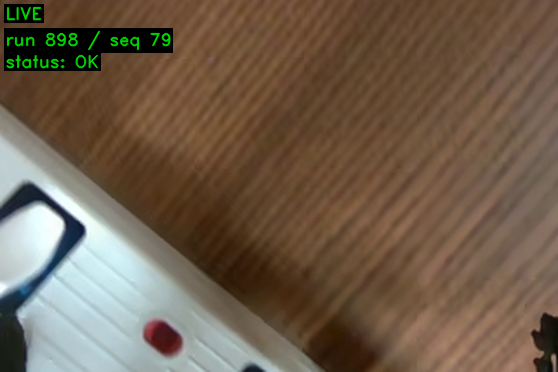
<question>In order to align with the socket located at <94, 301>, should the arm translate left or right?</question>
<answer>left</answer>
